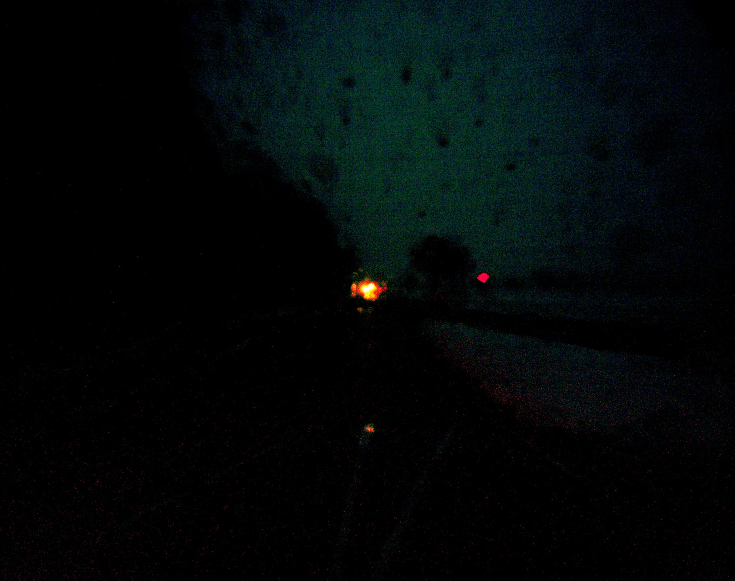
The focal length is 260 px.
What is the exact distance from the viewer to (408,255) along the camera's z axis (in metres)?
46.4

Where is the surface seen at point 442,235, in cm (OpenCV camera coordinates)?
(972, -755, 3396)

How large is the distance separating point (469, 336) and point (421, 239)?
34.0 metres

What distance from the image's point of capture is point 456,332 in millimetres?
8679

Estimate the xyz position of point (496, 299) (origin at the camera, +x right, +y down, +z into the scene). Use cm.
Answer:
(1107, 52, 2249)

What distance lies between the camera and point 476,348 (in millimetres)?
6360

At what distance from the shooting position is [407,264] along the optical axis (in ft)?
147

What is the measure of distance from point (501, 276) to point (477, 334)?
11932mm

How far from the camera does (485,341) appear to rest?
7.04m

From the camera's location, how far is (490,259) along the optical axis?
18.7m

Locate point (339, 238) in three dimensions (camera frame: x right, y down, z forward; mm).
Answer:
(-5431, -10129, 47553)

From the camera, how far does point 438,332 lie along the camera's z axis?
9020mm

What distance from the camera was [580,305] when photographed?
1557cm

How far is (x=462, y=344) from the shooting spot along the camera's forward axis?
6971 mm
